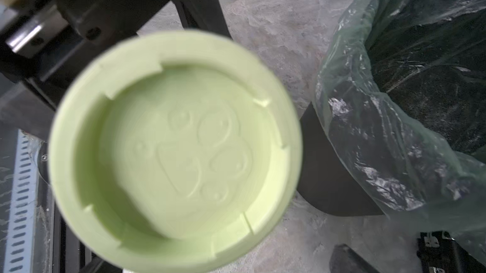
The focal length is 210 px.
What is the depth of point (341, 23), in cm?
19.8
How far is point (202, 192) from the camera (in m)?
0.075
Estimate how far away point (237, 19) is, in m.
0.526
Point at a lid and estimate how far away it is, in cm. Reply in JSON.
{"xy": [176, 156], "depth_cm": 7.2}
